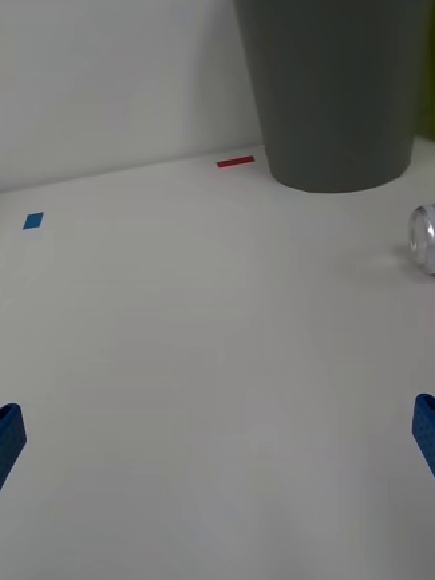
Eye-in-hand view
> Range to point (x=281, y=174)?
about 564 mm
> So is point (x=356, y=422) further from the camera than 500 mm, would you say? Write 1 for yes and 0 for no.
0
> Does point (x=93, y=15) appear deeper in the image than point (x=414, y=271)? Write 1 for yes and 0 for no.
1
> Guess how far point (x=375, y=119) is from the lens.
about 487 mm
> What distance is point (x=362, y=300) from the camera at?
about 393 mm
